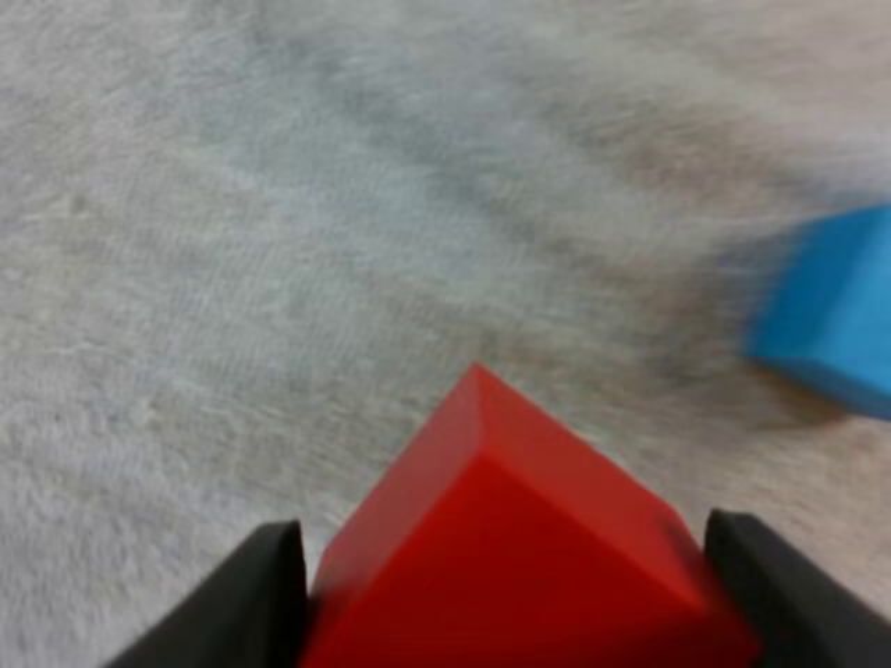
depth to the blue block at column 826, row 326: 19.2 centimeters
